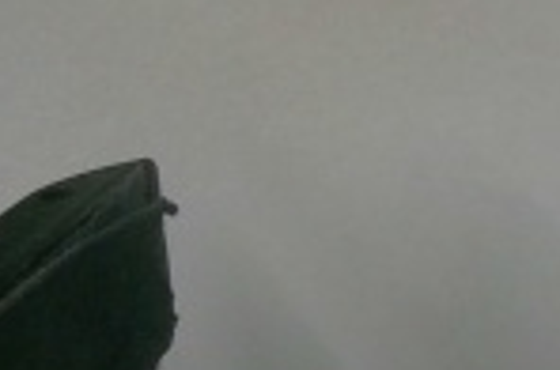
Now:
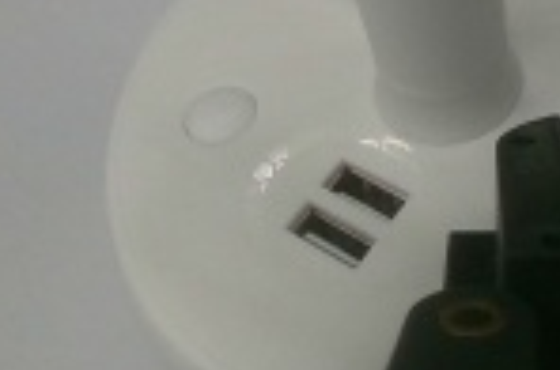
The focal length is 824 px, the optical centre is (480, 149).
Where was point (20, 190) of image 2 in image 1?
out of view
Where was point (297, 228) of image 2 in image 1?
out of view
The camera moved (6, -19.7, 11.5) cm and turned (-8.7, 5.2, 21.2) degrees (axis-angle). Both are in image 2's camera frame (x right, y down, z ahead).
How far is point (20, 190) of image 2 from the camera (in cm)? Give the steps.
Same point in image 1: out of view, so can't triangulate
Depth ≈ 16.7 cm
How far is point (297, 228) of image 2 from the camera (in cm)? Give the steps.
Same point in image 1: out of view, so can't triangulate
Depth ≈ 12.3 cm
